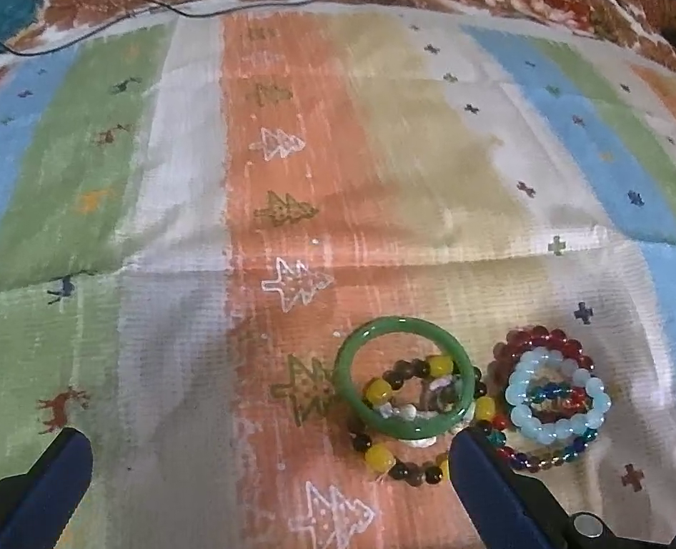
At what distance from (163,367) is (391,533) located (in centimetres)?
14.7

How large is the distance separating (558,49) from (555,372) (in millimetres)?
534

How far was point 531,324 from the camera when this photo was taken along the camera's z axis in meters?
0.26

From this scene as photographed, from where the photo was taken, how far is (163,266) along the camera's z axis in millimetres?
253

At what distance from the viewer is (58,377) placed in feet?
0.67

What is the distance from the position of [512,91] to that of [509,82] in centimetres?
2.1

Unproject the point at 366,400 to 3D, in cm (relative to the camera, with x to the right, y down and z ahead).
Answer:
(1.6, 6.6, 22.4)

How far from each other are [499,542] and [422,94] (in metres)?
0.40

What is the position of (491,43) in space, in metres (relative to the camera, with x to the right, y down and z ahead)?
(0.212, -0.305, 0.502)

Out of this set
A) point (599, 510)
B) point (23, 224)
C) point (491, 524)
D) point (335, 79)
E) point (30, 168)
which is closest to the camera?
point (491, 524)

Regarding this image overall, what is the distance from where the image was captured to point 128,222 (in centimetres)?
27.4

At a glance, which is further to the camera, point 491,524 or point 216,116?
point 216,116

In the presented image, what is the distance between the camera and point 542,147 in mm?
371

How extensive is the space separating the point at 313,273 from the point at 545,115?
1.068 ft

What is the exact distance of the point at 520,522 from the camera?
0.07 m

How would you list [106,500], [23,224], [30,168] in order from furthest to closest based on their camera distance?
[30,168] → [23,224] → [106,500]

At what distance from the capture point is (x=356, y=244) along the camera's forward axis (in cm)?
28.2

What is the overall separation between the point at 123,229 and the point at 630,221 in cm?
41.4

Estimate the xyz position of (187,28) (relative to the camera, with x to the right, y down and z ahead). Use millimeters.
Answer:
(-169, -303, 450)

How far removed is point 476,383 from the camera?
0.775 feet

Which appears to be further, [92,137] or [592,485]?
[92,137]

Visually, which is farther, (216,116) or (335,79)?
(335,79)

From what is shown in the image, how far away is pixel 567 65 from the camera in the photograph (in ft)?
1.67
